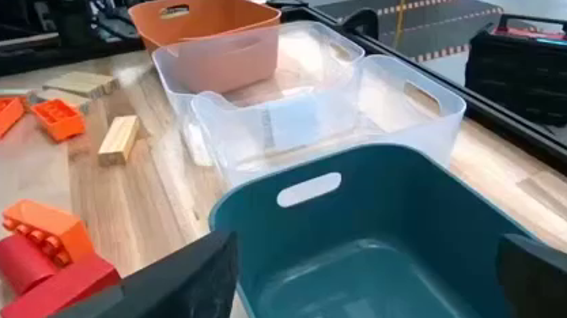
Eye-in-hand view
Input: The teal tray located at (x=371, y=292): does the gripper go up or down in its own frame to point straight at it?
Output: Down
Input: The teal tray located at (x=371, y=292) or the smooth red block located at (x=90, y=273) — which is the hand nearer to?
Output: Nearer: the teal tray
